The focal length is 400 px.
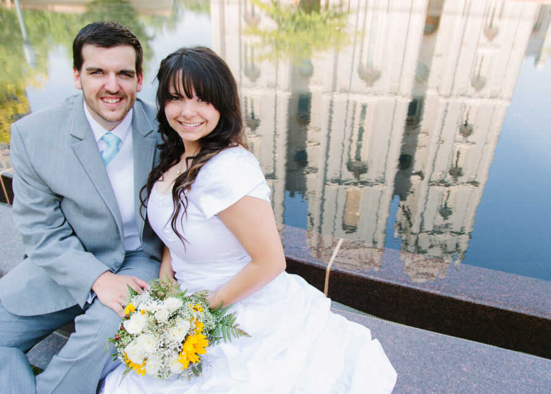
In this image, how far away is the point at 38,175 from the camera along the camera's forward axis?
7.24ft

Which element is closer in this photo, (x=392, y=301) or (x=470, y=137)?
(x=392, y=301)

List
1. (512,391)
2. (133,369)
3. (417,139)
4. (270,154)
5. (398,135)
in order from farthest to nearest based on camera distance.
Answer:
1. (417,139)
2. (398,135)
3. (270,154)
4. (512,391)
5. (133,369)

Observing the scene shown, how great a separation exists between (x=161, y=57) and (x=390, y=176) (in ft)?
36.3

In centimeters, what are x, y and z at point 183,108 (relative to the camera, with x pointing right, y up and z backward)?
(-43, 41, -185)

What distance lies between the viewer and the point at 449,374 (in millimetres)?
2381

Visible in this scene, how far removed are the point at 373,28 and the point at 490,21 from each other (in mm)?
8847

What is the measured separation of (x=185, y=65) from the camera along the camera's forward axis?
1.78 metres

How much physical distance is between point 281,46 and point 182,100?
22.8 m

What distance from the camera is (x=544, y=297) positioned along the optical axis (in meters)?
2.71

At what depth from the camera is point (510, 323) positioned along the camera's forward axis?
269cm

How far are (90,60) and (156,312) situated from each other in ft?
4.80

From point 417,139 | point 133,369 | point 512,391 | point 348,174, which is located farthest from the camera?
point 348,174

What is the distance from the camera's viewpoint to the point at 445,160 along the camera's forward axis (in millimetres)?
11633

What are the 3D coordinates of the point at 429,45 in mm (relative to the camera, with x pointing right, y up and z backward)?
(11120, 10921, -28547)

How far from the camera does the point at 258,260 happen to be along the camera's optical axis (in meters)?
1.88

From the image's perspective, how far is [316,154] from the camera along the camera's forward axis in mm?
9789

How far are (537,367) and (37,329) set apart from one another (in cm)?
299

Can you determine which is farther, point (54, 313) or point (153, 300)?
point (54, 313)

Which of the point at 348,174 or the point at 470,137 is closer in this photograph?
the point at 470,137

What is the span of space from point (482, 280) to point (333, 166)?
385 inches

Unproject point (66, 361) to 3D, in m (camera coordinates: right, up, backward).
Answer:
(-1.03, -0.81, -1.94)

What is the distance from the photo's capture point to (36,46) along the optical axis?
52.7ft
